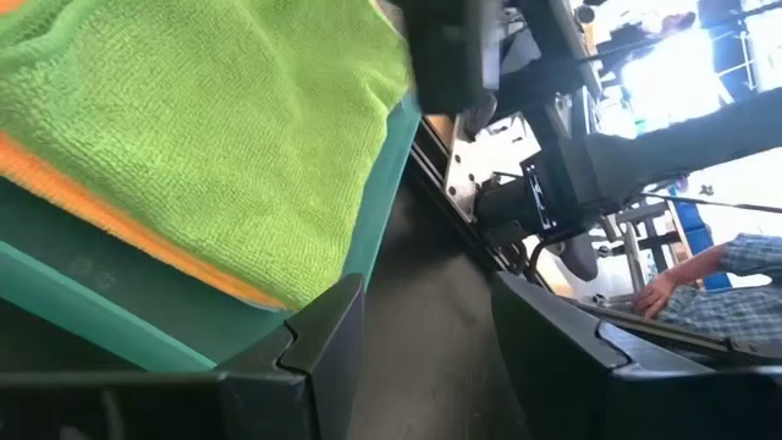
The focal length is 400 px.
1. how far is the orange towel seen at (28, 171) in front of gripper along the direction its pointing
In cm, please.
2.5 centimetres
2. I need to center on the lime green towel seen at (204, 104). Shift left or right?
left
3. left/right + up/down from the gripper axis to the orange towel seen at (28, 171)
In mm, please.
left 125 millimetres / up 29 millimetres
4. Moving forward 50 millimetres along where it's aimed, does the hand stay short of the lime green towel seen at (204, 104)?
yes
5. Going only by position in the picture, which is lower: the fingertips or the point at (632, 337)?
the point at (632, 337)
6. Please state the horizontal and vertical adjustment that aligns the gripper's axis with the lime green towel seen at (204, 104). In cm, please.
left 9.5 centimetres / up 4.6 centimetres
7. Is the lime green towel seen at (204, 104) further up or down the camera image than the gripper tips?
up
